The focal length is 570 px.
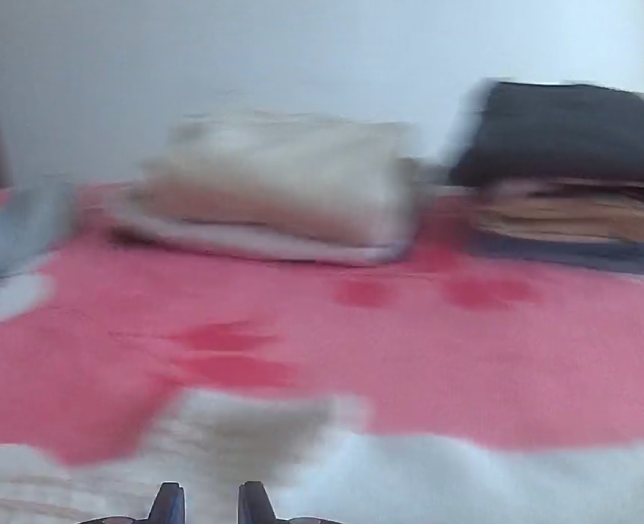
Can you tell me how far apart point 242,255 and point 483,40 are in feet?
3.430

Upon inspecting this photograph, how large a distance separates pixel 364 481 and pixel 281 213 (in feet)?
0.974

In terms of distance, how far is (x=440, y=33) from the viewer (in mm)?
1279

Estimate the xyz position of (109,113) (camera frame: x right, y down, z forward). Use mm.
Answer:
(-623, -473, 1619)

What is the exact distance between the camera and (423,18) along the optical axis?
4.179 ft

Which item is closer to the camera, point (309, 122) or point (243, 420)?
point (243, 420)

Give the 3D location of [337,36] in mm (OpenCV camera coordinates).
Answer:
(56, -565, 1353)

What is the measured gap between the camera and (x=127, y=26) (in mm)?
1475

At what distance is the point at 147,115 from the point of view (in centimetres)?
159.5

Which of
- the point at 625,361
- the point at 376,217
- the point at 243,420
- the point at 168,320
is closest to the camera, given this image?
the point at 243,420

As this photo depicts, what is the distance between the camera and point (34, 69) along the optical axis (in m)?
1.613

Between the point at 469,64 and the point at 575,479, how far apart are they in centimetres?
122.9

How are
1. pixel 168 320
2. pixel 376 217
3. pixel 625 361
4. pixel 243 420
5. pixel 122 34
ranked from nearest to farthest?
pixel 243 420 → pixel 625 361 → pixel 168 320 → pixel 376 217 → pixel 122 34

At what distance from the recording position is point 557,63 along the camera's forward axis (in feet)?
4.011

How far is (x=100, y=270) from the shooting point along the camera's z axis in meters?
0.477

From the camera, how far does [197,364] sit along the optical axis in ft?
1.141

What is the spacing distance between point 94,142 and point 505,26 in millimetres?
1245

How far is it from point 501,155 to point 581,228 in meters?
0.091

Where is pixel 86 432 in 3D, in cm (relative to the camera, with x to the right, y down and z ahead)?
(-13.2, 9.5, 29.1)

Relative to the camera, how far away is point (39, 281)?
468 mm

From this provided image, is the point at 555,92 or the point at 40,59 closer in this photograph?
the point at 555,92

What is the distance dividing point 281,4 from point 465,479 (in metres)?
1.351

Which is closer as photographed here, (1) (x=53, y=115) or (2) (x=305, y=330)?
(2) (x=305, y=330)
